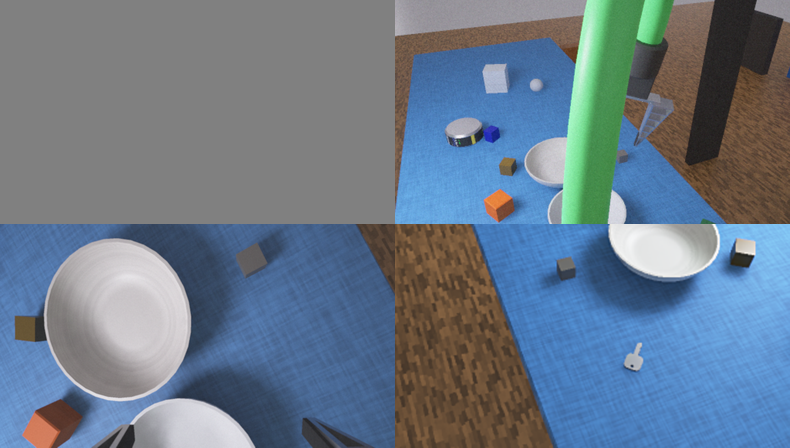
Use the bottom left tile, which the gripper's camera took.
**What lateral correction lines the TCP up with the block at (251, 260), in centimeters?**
About 4.0 cm to the right, I think.

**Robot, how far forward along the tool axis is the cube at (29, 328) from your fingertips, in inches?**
5.8 in more.

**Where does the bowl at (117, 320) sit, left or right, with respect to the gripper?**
Left for the bowl at (117, 320).

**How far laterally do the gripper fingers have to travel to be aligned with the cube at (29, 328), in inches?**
7.4 in to the left or so.

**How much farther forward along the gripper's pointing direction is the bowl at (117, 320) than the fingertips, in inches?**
5.9 in along the approach axis.

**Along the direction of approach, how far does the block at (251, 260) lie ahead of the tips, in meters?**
Close to 0.108 m.

